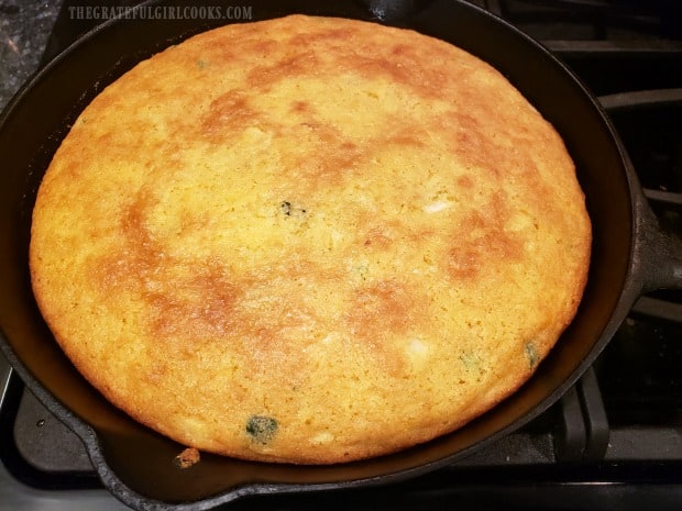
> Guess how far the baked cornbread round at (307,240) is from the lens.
Roughly 41.3 cm.
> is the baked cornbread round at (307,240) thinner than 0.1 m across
No
